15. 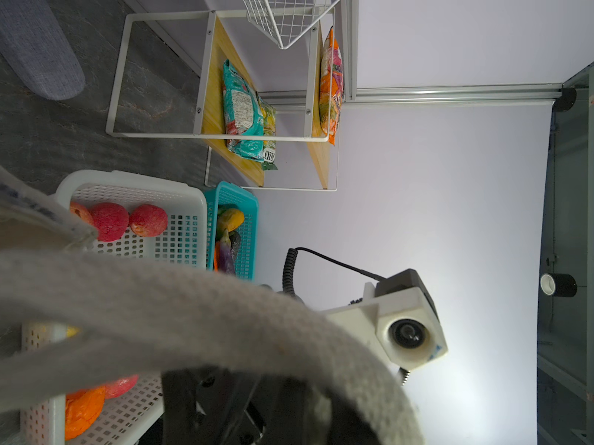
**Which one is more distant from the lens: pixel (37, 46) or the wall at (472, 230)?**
wall at (472, 230)

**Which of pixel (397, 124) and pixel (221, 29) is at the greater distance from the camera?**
pixel (397, 124)

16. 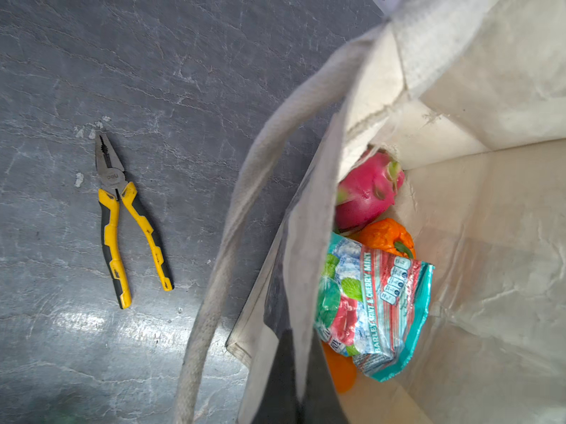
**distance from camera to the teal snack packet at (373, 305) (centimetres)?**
19.8

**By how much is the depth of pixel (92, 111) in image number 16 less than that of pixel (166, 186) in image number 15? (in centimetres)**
14.2

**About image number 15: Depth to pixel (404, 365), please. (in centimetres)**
14.2

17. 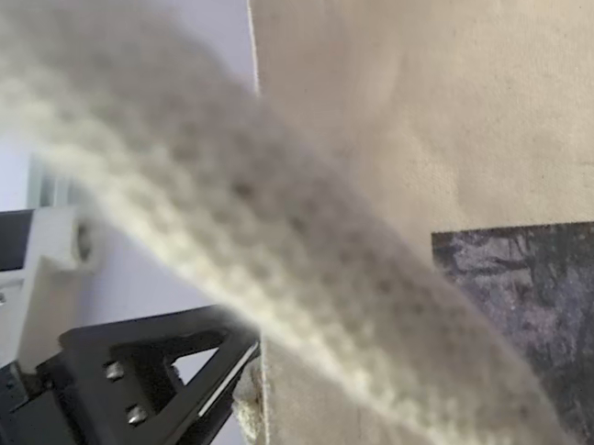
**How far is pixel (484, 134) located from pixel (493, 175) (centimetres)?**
1.0

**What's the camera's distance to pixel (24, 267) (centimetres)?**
35.9

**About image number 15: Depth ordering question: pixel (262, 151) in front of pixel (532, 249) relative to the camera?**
Yes

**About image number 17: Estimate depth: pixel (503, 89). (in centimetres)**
15.2

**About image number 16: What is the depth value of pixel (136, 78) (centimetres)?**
28.3

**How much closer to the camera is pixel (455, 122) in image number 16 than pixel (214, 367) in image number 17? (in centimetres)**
14.9

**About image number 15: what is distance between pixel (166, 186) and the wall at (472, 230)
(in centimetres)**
76.5

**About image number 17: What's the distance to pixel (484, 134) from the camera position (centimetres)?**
15.0

